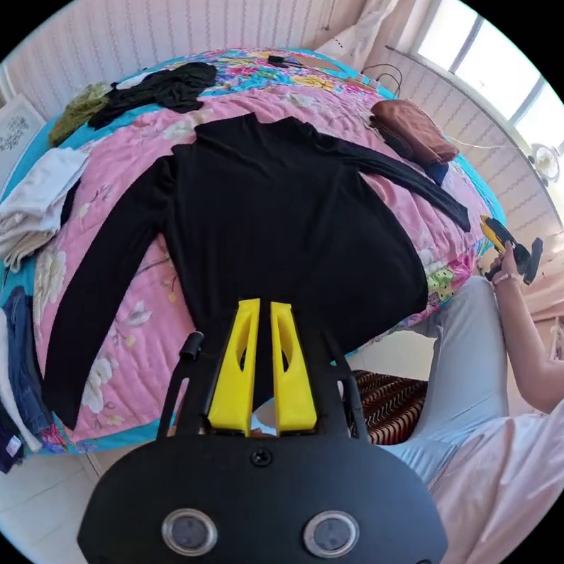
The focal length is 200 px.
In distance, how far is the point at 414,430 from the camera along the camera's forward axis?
27.5 centimetres

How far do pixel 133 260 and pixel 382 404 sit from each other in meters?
0.647

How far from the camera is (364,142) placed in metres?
0.506

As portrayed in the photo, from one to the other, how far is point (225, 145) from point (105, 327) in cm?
46.6

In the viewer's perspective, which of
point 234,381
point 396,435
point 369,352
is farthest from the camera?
point 369,352

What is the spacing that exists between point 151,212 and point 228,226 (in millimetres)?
154

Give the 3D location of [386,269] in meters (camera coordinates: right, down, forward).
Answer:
(0.201, -0.027, 0.359)

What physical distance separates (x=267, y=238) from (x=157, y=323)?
0.232 metres

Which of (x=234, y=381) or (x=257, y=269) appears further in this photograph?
(x=257, y=269)

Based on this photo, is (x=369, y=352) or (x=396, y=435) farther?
(x=369, y=352)

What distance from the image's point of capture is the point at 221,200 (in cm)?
35.4

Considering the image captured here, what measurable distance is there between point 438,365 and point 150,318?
22.48 inches

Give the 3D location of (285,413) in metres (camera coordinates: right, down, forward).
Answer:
(0.002, 0.045, 0.059)

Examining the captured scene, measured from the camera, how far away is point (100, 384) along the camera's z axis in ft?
0.713

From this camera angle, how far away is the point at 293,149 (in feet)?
1.416

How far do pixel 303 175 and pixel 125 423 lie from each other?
0.596m

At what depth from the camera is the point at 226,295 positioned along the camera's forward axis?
303 millimetres

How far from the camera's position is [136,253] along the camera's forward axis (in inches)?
11.10

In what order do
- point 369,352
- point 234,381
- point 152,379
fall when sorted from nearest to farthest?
point 234,381 → point 152,379 → point 369,352

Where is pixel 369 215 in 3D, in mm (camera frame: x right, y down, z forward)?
(184, -141, 388)

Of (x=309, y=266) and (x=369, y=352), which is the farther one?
(x=369, y=352)

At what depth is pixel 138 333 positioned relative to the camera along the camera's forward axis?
0.262 m

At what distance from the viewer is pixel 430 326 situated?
0.446 m
